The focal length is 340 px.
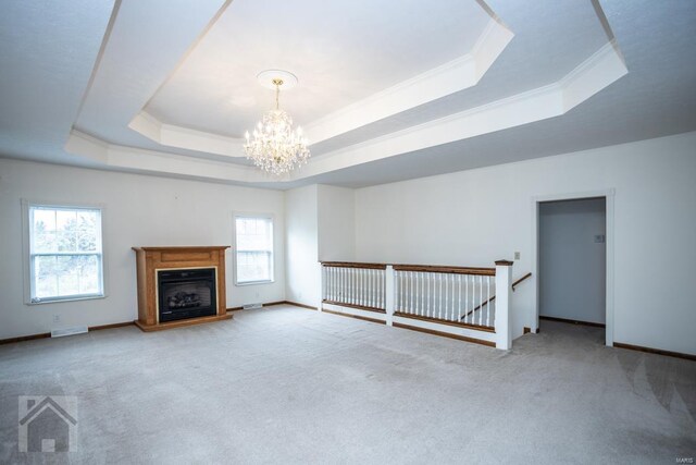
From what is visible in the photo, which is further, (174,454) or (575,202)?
(575,202)

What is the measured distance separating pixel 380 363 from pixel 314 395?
1107 millimetres

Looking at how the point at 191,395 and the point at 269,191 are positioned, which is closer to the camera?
the point at 191,395

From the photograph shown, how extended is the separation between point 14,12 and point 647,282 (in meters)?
6.65

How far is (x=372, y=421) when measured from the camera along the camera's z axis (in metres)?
2.80

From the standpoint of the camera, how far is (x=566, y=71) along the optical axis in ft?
10.7

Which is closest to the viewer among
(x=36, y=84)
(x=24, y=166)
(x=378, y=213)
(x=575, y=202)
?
(x=36, y=84)

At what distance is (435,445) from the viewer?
2482 millimetres

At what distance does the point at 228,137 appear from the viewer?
5.86m

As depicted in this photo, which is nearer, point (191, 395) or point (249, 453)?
point (249, 453)

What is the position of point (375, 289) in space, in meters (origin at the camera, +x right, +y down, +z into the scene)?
(0.55, 1.13, 6.76)

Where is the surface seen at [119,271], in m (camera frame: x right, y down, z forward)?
(-4.06, 0.70, 6.03)

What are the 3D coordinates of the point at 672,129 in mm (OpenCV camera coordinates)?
(3837, -1221, 4012)

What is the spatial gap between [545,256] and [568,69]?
433 centimetres

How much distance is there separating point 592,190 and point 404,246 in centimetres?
349

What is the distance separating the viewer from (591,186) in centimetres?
488

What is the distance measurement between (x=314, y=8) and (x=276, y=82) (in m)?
1.23

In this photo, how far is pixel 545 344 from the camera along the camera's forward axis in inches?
189

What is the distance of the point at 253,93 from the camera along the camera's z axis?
409 centimetres

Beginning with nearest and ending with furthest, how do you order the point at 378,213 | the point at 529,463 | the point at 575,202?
1. the point at 529,463
2. the point at 575,202
3. the point at 378,213

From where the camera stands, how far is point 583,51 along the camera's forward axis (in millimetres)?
2928

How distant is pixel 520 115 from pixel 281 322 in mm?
4952

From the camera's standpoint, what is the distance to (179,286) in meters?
6.21
